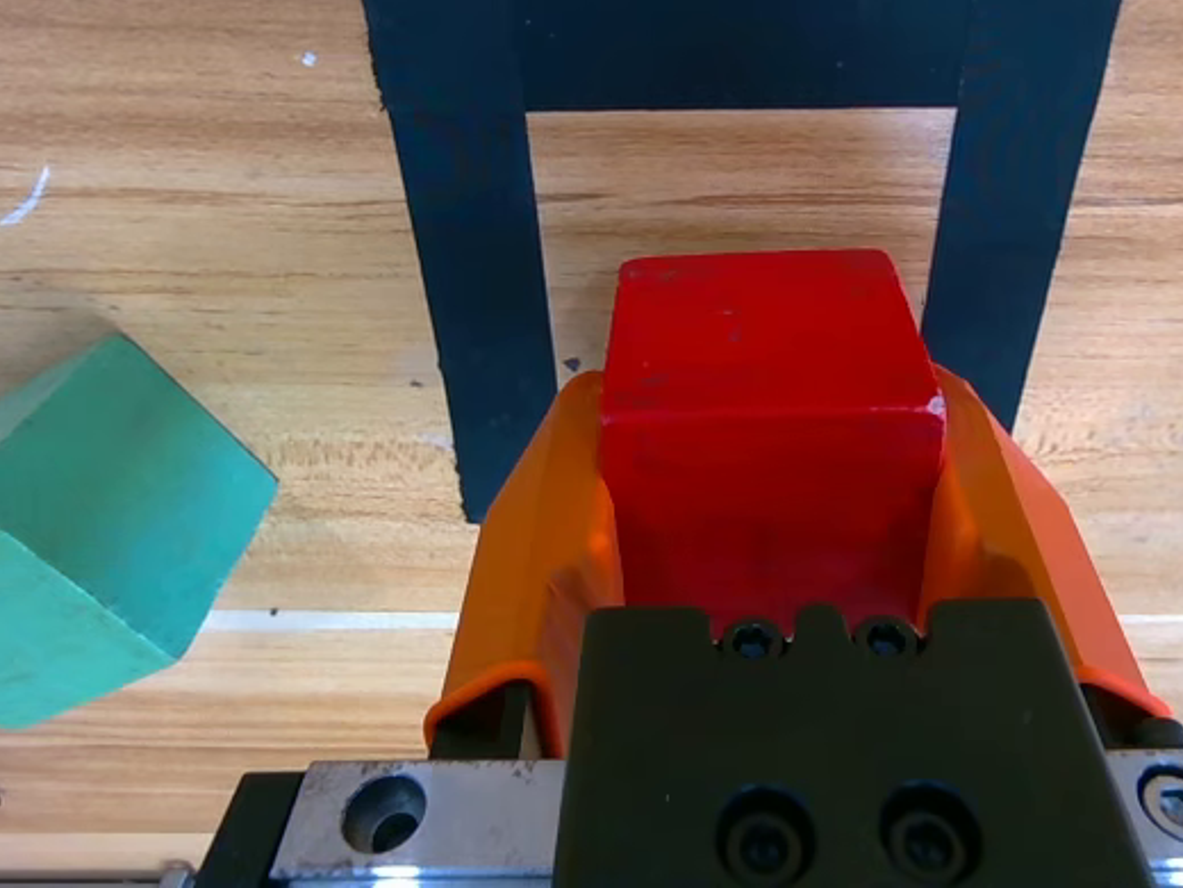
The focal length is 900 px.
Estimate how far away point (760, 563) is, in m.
0.11
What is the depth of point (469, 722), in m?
0.08
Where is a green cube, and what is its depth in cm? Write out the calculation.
Position in the image: (121, 502)
Edges: (127, 340), (127, 681)
Size in the image = 681 - 340 = 341 px
Actual size ≈ 5.5 cm
Depth = focal length × actual size / size in the image = 900 × 5.5 / 341 = 14.5 cm
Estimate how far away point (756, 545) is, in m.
0.11
